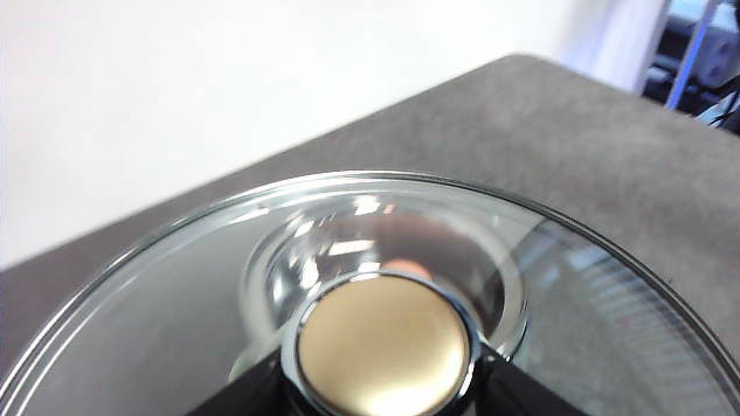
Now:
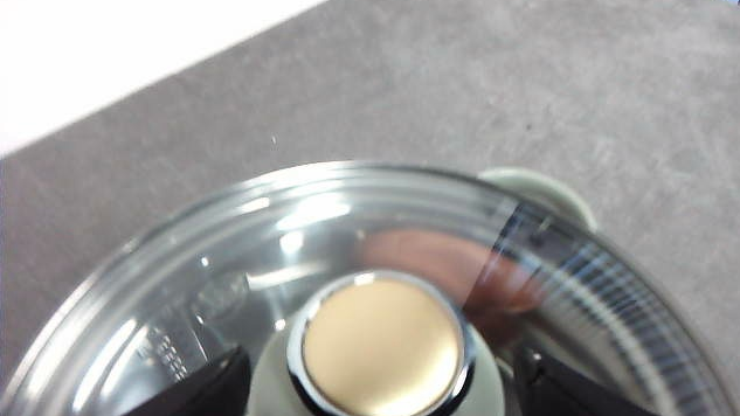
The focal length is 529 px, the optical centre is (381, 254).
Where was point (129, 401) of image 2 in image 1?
[289, 260]
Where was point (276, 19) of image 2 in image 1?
[357, 116]
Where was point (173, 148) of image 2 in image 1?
hidden
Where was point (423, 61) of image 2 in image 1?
[448, 143]
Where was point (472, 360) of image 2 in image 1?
moved
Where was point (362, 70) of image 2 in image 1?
[408, 147]
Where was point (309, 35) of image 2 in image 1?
[377, 126]
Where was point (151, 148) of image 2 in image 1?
hidden
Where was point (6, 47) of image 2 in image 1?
[212, 126]
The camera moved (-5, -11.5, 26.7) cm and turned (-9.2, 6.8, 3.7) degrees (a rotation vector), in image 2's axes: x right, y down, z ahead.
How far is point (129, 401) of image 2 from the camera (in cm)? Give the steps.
In image 1: (289, 260)
Lens distortion: small
Corrected for the turn = (289, 260) rotated by (9.2, -6.8, -3.7) degrees = (219, 182)
Disparity in y = 182 - 401 = -219 px
Pixels from centre = 182 - 254 = -72 px
Depth = (focal length * move down - pixels from centre * move ahead) / disparity = (529 * (-11.5) - (-72) * 26.7) / (-219) = (-6083.5 - (-1922.4)) / (-219) = -4161.1 / (-219) = 19.0 cm
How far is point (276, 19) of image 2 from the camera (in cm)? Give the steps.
In image 1: (357, 116)
Lens distortion: small
Corrected for the turn = (357, 116) rotated by (9.2, -6.8, -3.7) degrees = (278, 22)
Disparity in y = 22 - 19 = 3 px, too small to triangulate
Depth ≈ 56.6 cm
